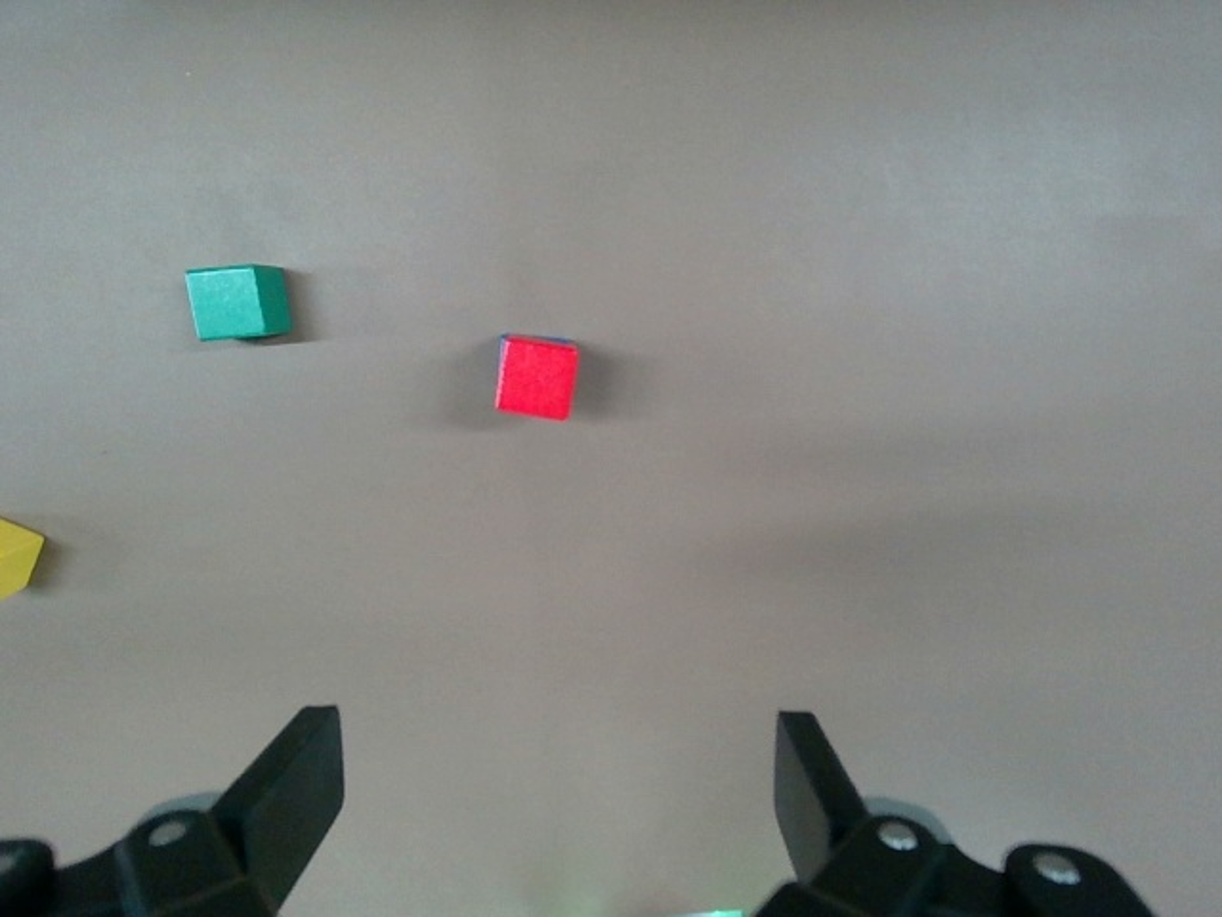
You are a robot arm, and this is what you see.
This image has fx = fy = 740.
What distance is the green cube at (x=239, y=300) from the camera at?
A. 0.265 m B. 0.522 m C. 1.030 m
B. 0.522 m
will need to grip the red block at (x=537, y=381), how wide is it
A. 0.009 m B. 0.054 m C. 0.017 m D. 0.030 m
B. 0.054 m
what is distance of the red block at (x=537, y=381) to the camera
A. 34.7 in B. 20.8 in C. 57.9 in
B. 20.8 in
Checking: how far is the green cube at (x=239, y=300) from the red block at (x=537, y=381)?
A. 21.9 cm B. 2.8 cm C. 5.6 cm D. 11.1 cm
A. 21.9 cm
